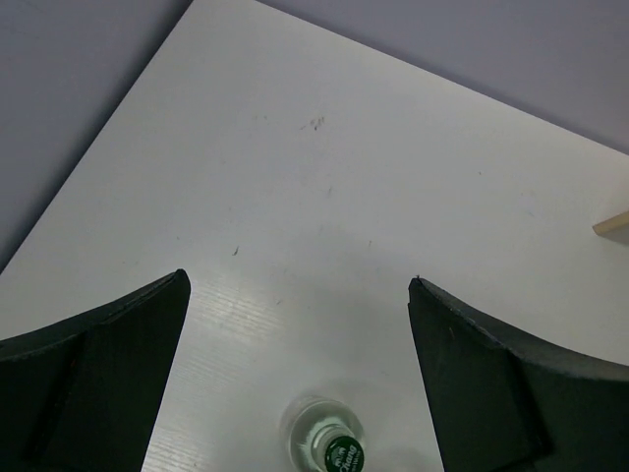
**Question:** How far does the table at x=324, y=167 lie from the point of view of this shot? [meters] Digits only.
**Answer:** 0.516

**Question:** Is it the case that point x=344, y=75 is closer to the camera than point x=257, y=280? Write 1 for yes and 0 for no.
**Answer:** 0

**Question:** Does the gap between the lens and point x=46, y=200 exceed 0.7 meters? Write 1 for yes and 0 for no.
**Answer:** 0

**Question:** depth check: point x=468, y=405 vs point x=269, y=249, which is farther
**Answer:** point x=269, y=249

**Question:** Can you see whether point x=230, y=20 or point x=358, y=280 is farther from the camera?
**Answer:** point x=230, y=20

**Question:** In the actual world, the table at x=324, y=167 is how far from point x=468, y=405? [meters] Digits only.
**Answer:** 0.445

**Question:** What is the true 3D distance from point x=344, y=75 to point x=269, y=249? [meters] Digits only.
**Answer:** 0.297

